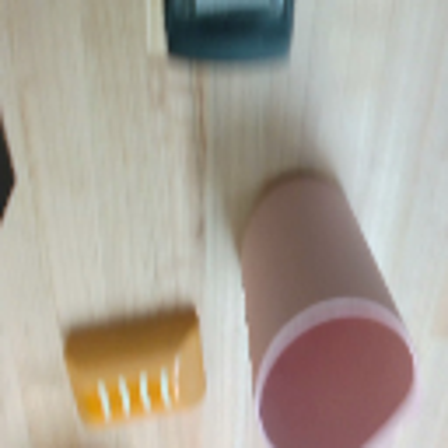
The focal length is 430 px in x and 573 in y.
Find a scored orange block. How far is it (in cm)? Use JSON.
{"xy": [120, 372], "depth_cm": 29.4}
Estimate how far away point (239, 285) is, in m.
0.30
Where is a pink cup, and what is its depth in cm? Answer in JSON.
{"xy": [334, 365], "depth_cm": 25.2}
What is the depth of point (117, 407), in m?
0.30
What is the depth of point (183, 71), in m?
0.24
